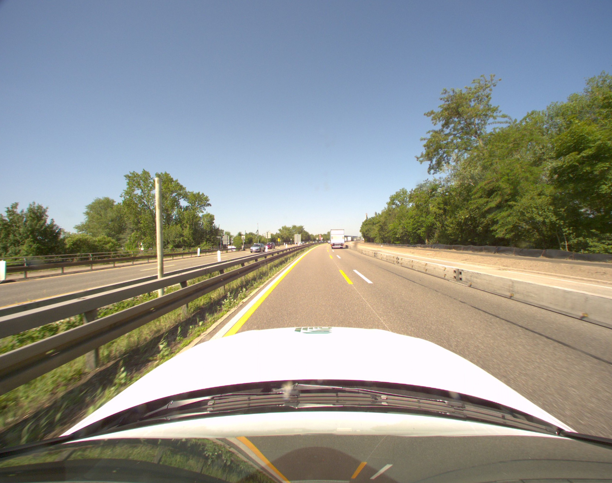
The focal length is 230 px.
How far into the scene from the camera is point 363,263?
14698 millimetres

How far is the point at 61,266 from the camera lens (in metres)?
15.8

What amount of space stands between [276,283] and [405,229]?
117 feet

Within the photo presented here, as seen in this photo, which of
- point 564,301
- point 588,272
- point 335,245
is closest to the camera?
point 564,301

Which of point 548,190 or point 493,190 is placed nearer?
point 548,190

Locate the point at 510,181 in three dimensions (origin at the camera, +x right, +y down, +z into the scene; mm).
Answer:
(15945, -4618, 18281)

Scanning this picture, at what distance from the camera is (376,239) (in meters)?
71.7

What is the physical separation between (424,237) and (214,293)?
108 feet

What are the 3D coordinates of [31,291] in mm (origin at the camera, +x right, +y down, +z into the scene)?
(-12606, 2283, 10341)

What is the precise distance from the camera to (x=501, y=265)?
11.8 m

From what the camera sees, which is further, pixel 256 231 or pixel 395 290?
pixel 256 231

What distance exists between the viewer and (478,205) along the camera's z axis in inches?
817

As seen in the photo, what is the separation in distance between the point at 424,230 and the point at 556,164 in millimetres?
20375

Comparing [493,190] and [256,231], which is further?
[256,231]

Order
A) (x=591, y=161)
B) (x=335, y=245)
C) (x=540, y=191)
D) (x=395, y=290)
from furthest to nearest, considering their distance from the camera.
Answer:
(x=335, y=245)
(x=540, y=191)
(x=591, y=161)
(x=395, y=290)

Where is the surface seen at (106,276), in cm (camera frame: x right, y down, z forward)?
(-1310, 230, 1471)

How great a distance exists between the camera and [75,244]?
24.0m

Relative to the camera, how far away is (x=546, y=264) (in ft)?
34.4

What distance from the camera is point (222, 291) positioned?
6.47m

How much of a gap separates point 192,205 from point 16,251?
32338mm

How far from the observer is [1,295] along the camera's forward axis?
9486mm

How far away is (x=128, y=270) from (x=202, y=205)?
37.2 m

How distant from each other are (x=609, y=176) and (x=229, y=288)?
1886 centimetres
